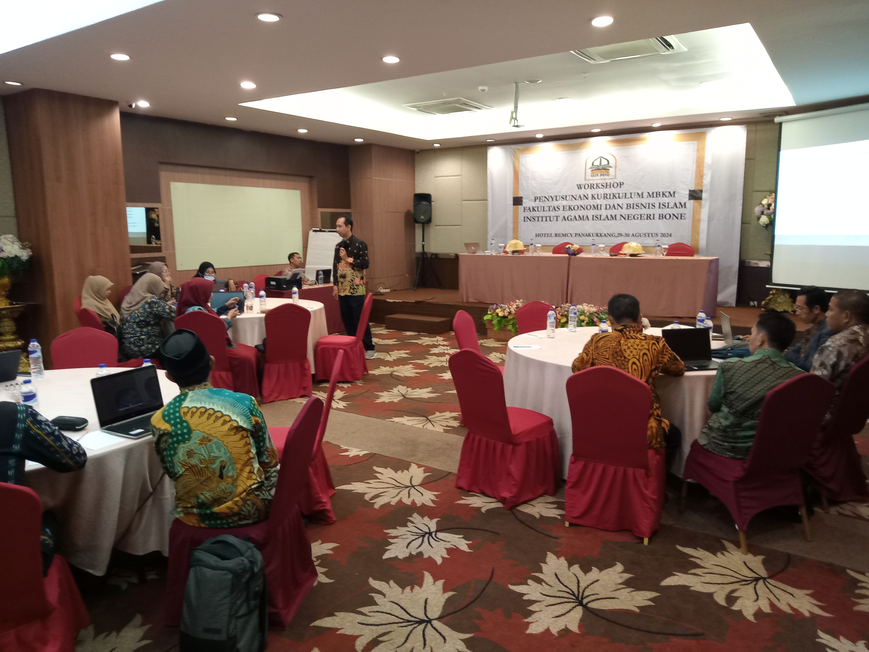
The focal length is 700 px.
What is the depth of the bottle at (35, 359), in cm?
403.0
